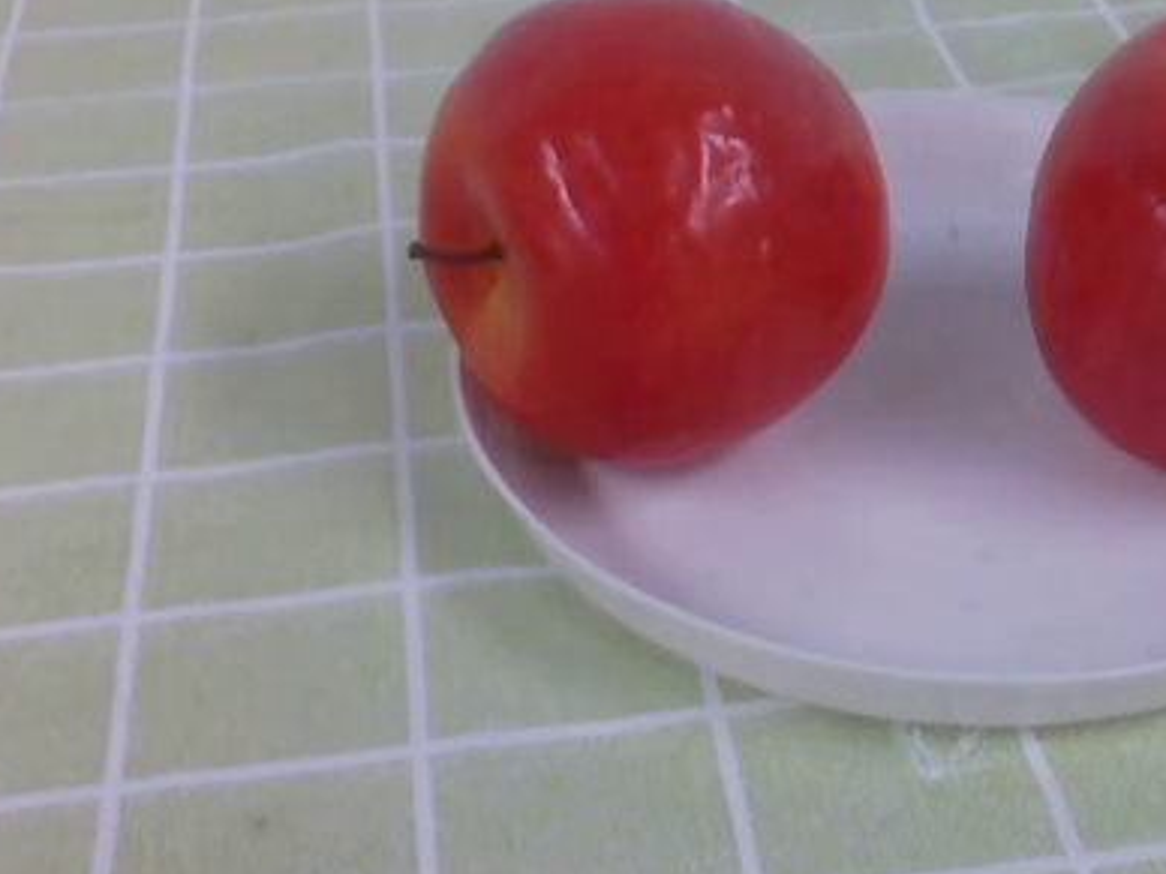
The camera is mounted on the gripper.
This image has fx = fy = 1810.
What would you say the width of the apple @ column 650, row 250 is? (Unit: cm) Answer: 7.9
